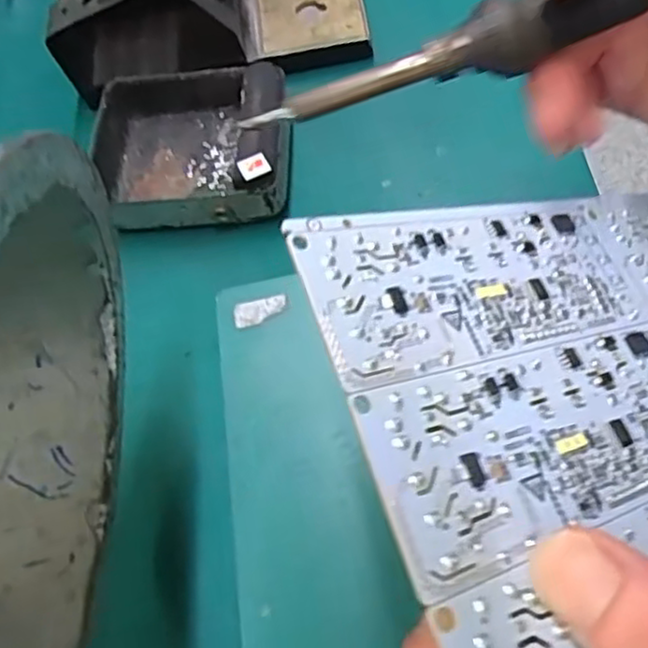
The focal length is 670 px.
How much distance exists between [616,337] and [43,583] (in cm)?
19.6

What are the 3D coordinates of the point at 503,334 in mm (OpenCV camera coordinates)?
(46, 2, 170)

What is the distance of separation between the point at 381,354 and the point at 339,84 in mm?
81

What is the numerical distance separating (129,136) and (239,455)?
0.187 m

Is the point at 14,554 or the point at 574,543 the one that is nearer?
the point at 574,543

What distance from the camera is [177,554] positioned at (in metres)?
0.284

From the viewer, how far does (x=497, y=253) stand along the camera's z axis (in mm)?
185

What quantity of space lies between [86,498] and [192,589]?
0.178 ft

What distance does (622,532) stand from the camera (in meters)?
0.152

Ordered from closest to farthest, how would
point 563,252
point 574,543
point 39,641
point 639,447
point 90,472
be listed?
1. point 574,543
2. point 639,447
3. point 563,252
4. point 39,641
5. point 90,472

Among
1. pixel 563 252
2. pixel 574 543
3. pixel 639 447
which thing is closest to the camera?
pixel 574 543

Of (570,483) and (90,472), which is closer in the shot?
(570,483)

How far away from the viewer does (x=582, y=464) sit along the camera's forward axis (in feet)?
0.516

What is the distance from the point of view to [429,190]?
0.326m

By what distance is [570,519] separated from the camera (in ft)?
0.490

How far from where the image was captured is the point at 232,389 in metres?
0.295

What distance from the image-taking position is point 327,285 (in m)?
0.160

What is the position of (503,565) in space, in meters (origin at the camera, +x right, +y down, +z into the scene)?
(0.036, 0.047, 0.139)

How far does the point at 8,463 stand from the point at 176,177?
0.160 metres

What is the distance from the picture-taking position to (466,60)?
0.180 metres

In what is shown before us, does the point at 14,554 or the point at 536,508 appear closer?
the point at 536,508

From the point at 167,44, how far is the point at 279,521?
0.894 feet

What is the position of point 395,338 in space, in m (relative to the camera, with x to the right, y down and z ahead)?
(0.017, 0.003, 0.159)
